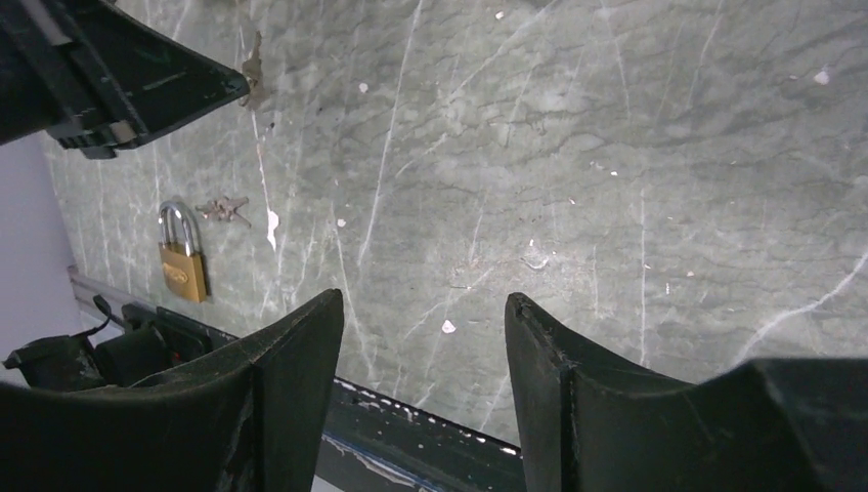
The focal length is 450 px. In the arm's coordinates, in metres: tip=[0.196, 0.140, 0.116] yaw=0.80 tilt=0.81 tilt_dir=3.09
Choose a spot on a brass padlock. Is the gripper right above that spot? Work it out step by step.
Brass padlock: pixel (179, 255)
Going straight down, the gripper lands at: (549, 231)
Gap right in the image ≈ -0.374 m
Gap up in the image ≈ -0.076 m
Image right, in the arm's axes = (cos(yaw), sin(yaw)) = (cos(0.80), sin(0.80)) = (0.697, 0.717)
Image up, in the arm's axes = (-sin(yaw), cos(yaw)) = (-0.717, 0.697)
Move = gap right * image right + gap up * image up = -0.374 * (0.697, 0.717) + (-0.076) * (-0.717, 0.697) = (-0.206, -0.321) m
Target = tip + move = (0.196, 0.140) + (-0.206, -0.321) = (-0.010, -0.181) m
Length of the move = sqrt((-0.206)^2 + (-0.321)^2) = 0.381 m
Lined up (within 0.02 m)? 0.381 >= 0.02, so no
